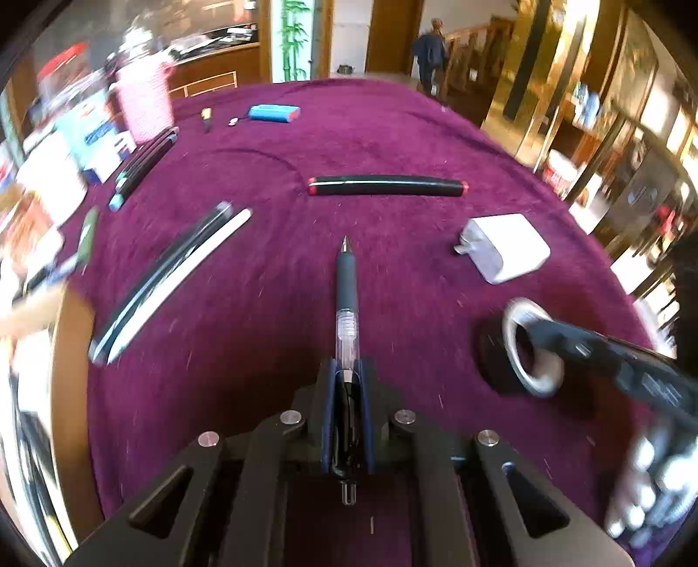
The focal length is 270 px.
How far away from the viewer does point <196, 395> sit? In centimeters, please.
12.0cm
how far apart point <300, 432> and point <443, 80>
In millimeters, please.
3527mm
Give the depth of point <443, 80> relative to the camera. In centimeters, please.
224.6cm
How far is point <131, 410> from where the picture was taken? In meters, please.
0.107m
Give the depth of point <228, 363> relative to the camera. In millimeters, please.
132mm
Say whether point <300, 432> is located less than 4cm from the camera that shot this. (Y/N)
N
